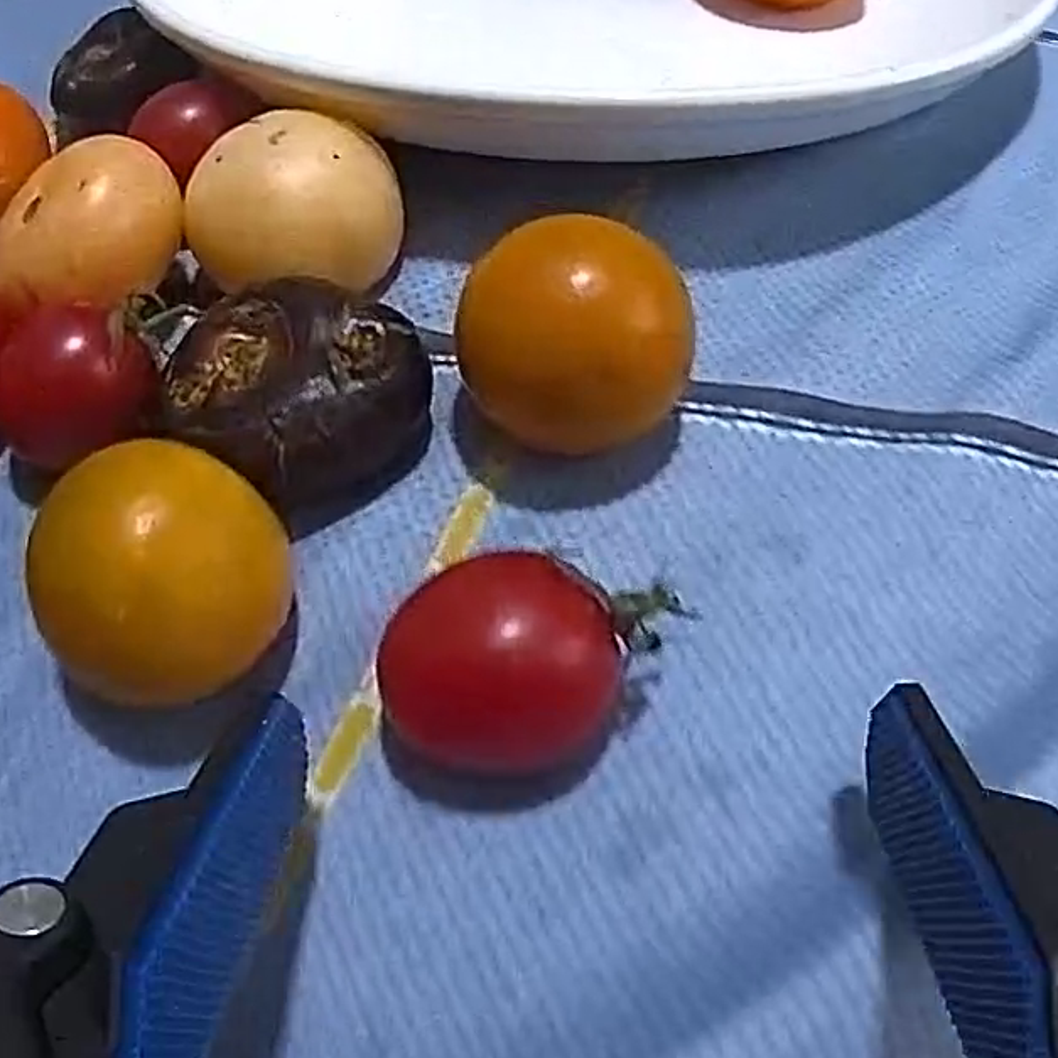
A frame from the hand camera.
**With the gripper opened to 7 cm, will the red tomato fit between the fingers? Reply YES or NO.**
YES.

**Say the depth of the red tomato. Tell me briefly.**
From where the picture was taken, the red tomato is about 12.3 cm away.

